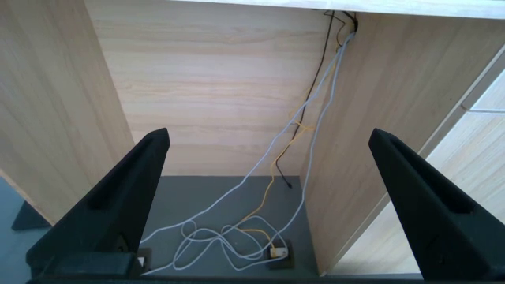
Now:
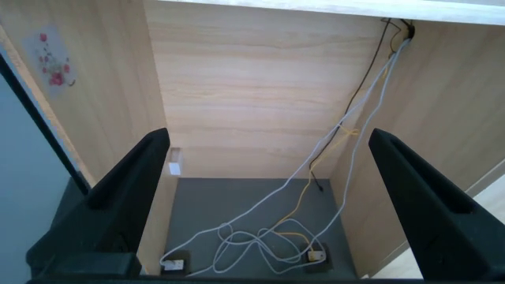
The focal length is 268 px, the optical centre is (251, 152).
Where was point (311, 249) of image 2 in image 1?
[272, 246]
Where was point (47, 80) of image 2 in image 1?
out of view
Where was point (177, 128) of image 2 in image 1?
[139, 125]
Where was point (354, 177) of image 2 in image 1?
[316, 174]
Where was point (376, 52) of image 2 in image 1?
[326, 46]
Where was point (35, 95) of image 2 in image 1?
out of view
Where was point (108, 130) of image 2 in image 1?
[28, 123]
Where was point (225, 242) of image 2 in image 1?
[187, 239]
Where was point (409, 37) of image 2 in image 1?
[354, 30]
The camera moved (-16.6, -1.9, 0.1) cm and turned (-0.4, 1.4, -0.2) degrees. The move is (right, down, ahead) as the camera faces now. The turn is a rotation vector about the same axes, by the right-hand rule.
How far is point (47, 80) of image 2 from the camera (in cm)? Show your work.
In image 1: out of view, so can't triangulate
Depth by eye ≈ 33.2 cm
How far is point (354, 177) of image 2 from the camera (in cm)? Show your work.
In image 1: (316, 174)
Lens distortion: small
Without the rotation = (316, 174) rotated by (0.4, -1.4, 0.2) degrees = (309, 172)
Parallax in x = 309 - 354 = -45 px
Pixels from centre = 309 - 251 = 58 px
Depth = (focal length * move right - pixels from centre * move ahead) / parallax = (268 * (-16.6) - 58 * 0.1) / (-45) = (-4448.8 - 5.8) / (-45) = -4454.6 / (-45) = 99.0 cm
